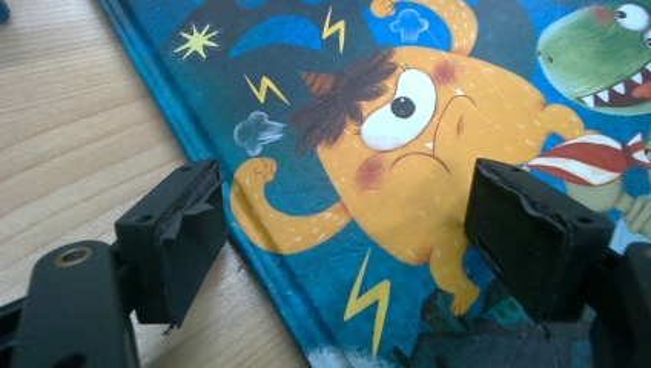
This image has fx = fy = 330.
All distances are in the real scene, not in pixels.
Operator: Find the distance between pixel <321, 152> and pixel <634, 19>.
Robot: 18.0cm
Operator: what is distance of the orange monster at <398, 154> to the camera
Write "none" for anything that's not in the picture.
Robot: 11.4cm
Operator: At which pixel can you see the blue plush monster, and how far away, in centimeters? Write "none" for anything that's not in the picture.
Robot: none
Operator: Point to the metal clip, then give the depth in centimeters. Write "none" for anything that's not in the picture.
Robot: none
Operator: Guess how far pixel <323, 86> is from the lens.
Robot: 12.3cm
